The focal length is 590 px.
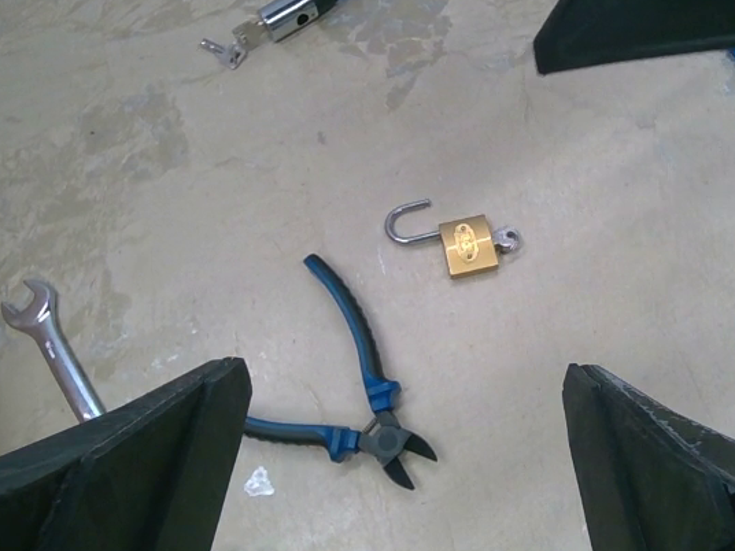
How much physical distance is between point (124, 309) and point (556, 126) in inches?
12.44

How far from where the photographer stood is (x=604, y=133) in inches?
15.44

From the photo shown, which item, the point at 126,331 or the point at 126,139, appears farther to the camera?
the point at 126,139

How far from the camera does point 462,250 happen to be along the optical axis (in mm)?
367

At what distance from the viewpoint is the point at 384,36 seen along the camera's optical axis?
45.0 cm

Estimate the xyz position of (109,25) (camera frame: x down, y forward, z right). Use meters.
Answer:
(-0.200, 0.495, -0.204)

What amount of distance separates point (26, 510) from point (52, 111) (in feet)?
1.541

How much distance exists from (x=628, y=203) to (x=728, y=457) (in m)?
0.323

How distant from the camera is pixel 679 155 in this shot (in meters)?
0.378

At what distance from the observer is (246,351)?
38.0 cm

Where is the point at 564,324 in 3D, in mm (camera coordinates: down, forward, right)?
(30, 352, 122)

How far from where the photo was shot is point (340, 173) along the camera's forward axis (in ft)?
1.359

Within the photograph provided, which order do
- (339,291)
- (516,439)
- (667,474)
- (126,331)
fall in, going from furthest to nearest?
1. (126,331)
2. (339,291)
3. (516,439)
4. (667,474)

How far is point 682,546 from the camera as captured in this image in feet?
0.248

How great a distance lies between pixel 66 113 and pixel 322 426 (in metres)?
0.318

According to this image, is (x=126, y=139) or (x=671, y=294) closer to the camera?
(x=671, y=294)

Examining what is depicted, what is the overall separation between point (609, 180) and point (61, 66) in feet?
1.396

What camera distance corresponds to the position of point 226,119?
44.5cm

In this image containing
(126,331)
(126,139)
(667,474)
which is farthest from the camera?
(126,139)

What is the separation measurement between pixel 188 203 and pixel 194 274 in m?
0.054

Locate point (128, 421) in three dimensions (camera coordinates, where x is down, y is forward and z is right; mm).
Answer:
(25, 104, -40)

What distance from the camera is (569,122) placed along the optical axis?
0.399m

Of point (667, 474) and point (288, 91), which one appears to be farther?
point (288, 91)
